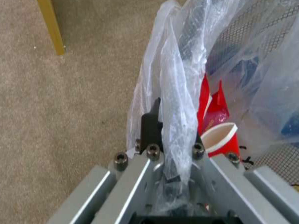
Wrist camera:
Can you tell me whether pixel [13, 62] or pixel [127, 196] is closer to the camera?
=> Pixel [127, 196]
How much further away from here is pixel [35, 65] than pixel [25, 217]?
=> 4.7 inches
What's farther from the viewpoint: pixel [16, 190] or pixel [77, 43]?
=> Pixel [77, 43]
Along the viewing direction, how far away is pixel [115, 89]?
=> 18.5 inches
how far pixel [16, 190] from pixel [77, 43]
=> 13.2 inches
